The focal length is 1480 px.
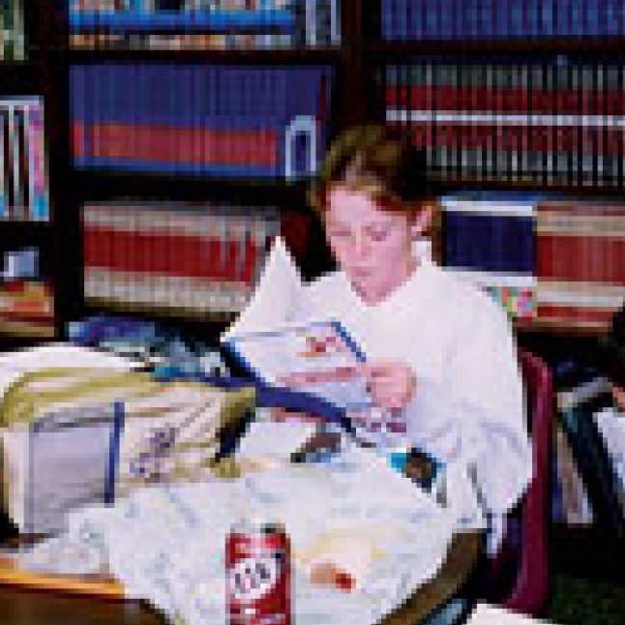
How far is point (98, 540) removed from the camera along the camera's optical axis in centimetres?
195

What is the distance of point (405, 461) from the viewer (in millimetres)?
2095

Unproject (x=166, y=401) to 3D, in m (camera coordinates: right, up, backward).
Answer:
(-0.20, -0.12, -2.04)

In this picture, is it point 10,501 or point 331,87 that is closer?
point 10,501

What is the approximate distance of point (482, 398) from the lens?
2.38 meters

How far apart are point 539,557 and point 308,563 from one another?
61 cm

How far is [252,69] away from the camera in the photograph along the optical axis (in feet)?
12.2

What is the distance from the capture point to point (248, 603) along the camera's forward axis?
1.63m

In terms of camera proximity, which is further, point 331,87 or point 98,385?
point 331,87

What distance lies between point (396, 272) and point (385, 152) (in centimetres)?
22

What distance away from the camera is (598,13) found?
3.32 metres

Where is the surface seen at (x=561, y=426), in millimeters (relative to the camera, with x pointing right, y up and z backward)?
(601, -274, -3568)

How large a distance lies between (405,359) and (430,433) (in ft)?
0.88

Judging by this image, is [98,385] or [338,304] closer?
[98,385]

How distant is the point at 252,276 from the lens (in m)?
3.81

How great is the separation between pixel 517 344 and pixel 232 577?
3.25 feet

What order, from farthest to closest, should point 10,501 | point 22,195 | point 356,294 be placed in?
1. point 22,195
2. point 356,294
3. point 10,501

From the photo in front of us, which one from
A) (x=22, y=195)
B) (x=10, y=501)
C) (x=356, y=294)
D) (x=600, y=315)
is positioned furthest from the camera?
(x=22, y=195)

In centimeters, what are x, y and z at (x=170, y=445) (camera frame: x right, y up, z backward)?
(-20, -19, -207)

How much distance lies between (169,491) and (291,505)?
0.58ft

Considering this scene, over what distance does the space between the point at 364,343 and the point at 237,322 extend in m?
0.31

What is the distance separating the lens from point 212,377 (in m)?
2.21

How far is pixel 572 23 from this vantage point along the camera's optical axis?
3.34m
